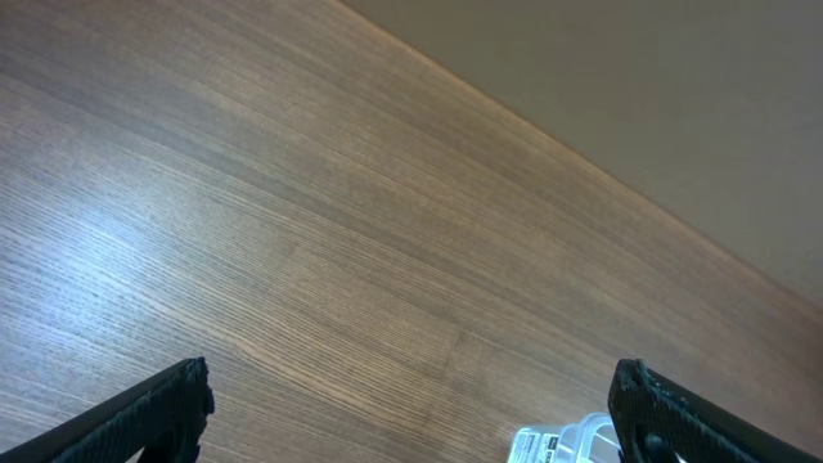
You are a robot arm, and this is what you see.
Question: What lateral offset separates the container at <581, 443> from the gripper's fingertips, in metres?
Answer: 0.114 m right

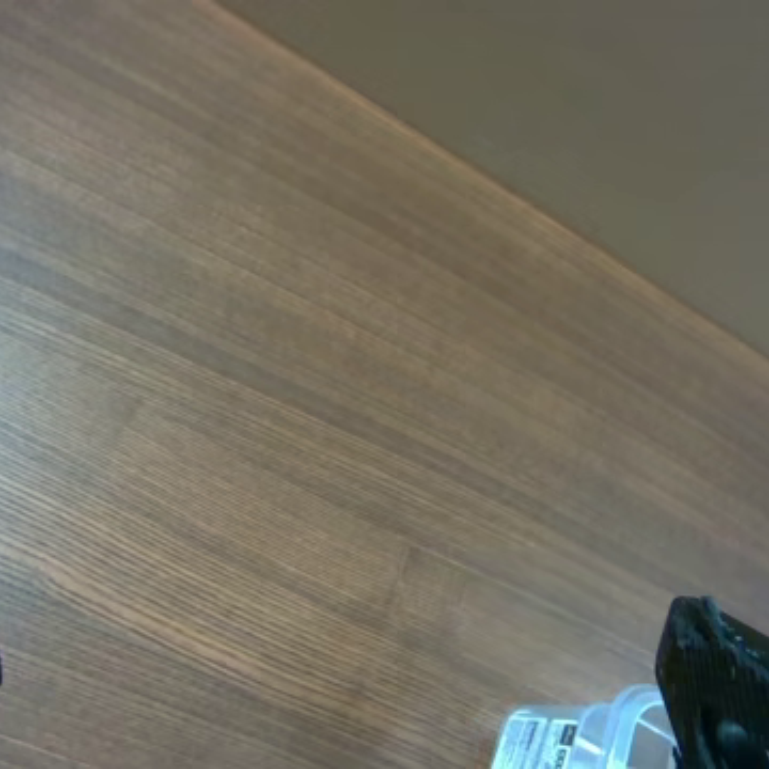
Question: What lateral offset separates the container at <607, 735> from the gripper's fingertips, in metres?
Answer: 0.113 m right

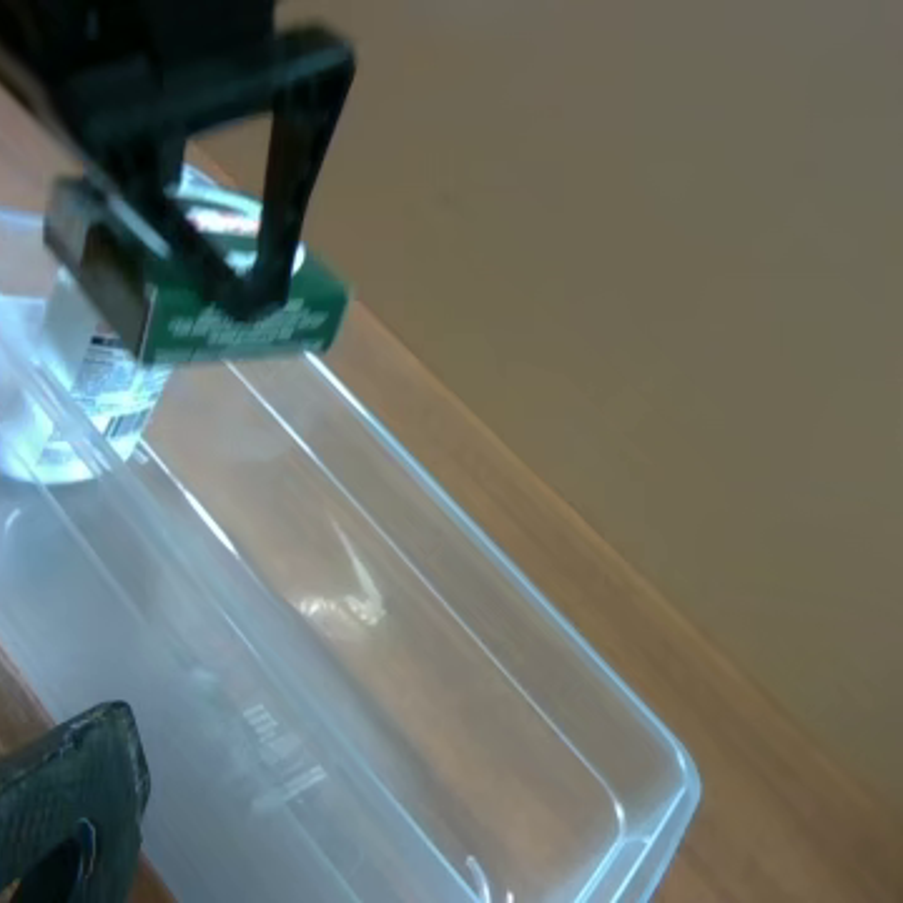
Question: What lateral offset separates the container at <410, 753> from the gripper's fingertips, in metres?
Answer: 0.064 m left

